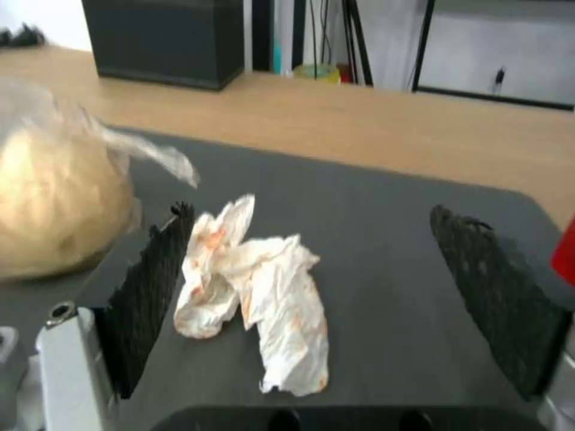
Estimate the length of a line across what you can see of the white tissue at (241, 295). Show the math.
Physical size ≈ 7.0 cm
Edges: (179, 295), (318, 295)
Apparent size = 318 - 179 = 139 px
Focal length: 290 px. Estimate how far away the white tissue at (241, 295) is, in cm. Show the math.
Depth = focal length × physical size / apparent size = 290 × 7.0 / 139 = 14.6 cm
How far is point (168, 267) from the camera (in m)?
0.100
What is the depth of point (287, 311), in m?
0.133
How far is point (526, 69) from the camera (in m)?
2.351
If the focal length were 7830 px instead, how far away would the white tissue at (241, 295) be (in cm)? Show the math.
Depth = focal length × physical size / apparent size = 7830 × 7.0 / 139 = 394.3 cm
